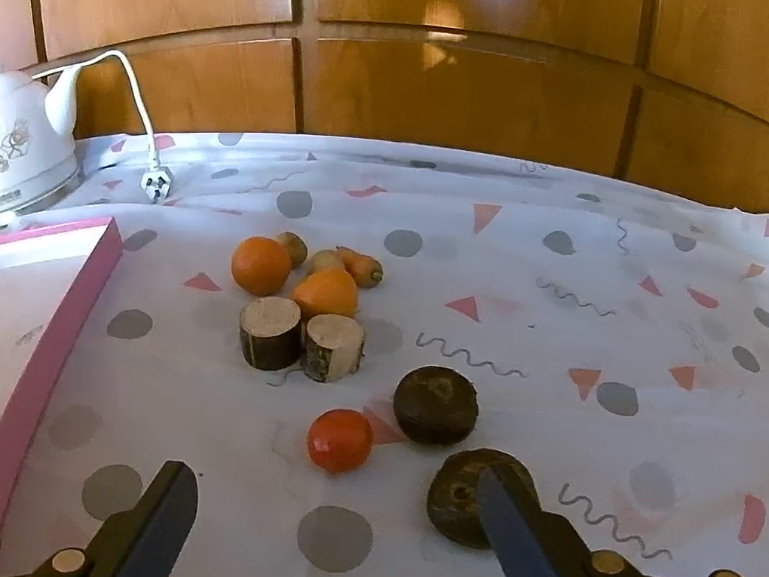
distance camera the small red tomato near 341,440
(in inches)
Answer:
8 inches
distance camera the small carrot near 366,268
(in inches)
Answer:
12 inches
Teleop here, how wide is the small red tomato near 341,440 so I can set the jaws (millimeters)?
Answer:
30 millimeters
